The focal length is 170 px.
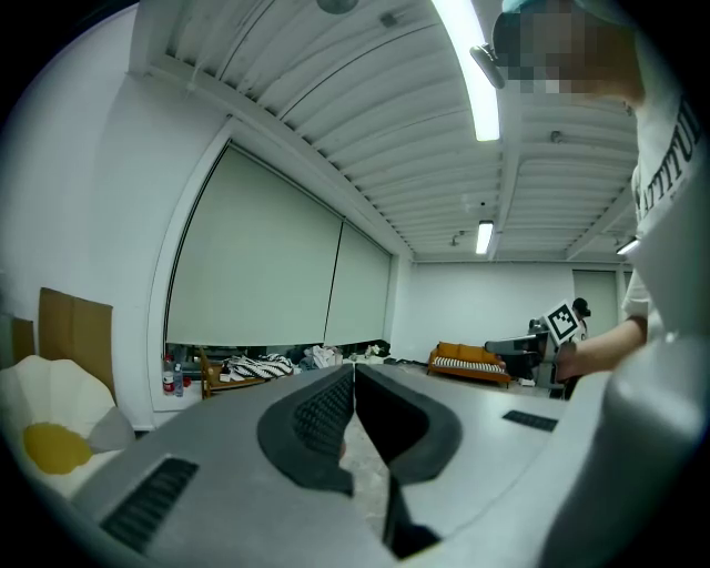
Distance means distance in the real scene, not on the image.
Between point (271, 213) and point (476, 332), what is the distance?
456.3cm

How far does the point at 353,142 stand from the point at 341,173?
515 millimetres

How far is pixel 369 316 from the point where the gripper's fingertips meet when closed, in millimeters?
3138

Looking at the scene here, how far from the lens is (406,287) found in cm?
419.1

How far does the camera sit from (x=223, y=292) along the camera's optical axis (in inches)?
48.54

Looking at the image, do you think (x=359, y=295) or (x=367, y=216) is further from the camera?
(x=359, y=295)

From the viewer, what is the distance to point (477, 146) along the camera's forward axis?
1185 mm

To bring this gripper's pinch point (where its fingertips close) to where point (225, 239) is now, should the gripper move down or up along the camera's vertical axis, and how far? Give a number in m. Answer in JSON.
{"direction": "up", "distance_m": 0.448}

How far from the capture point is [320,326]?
2.17 meters

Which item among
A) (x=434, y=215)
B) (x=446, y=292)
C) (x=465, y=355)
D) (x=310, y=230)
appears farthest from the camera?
(x=446, y=292)

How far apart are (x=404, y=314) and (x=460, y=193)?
3.02m

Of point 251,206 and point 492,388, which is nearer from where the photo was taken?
point 251,206

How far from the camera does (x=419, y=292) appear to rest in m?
4.31

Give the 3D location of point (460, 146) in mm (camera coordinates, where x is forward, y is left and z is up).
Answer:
(1262, -1087, 1412)

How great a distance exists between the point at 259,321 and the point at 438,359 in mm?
3596

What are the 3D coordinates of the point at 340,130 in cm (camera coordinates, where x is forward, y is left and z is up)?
(135.3, 15.6, 157.4)

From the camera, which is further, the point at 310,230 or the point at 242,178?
the point at 310,230

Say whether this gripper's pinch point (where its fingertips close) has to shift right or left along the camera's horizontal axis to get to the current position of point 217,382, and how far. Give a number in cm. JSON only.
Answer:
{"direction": "left", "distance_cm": 88.4}

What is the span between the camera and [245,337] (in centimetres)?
137.9

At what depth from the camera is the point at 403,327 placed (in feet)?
13.39

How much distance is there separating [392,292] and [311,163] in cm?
295.8

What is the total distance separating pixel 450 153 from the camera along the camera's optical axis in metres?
1.38

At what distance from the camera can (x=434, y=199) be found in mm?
2203

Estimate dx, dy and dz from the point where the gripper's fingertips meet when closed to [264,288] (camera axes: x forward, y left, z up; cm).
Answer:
(144.1, 91.3, 0.2)

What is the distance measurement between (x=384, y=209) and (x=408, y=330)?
309.2 centimetres

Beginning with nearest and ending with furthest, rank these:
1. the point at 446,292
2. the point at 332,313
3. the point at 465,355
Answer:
the point at 332,313, the point at 465,355, the point at 446,292

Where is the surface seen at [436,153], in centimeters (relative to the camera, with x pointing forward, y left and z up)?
(143.9, -88.1, 141.6)
